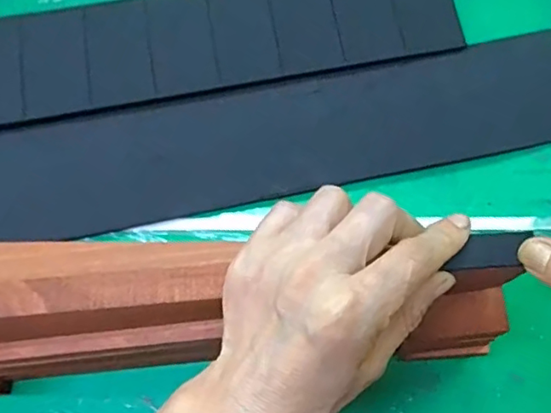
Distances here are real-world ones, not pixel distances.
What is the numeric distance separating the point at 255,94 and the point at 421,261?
0.920 ft

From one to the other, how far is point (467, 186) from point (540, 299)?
9.9cm

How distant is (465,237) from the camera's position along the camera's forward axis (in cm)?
24.1

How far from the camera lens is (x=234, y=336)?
237 mm

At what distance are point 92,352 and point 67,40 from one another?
285mm

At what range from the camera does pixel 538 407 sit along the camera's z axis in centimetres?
36.6

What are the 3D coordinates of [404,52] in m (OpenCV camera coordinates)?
(0.105, -0.124, 0.470)

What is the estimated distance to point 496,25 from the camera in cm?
46.9

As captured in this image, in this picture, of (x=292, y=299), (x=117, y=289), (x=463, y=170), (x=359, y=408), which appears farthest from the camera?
(x=463, y=170)

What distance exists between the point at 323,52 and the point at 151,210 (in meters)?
0.18

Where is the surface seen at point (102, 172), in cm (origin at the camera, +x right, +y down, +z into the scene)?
(-12.7, -2.5, 45.7)

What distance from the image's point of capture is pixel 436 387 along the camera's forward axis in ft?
1.24

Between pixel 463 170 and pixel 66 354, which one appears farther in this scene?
pixel 463 170

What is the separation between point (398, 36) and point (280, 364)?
0.34m

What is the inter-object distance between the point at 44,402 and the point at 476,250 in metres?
0.31

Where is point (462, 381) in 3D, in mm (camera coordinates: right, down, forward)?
(127, 118, 379)

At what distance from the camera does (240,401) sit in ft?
0.74

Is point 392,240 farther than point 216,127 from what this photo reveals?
No

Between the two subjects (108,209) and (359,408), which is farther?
(108,209)

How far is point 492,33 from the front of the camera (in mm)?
466

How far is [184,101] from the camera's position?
470mm

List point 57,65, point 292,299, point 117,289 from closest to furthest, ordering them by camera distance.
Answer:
point 292,299 < point 117,289 < point 57,65

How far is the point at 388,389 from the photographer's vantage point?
1.252ft
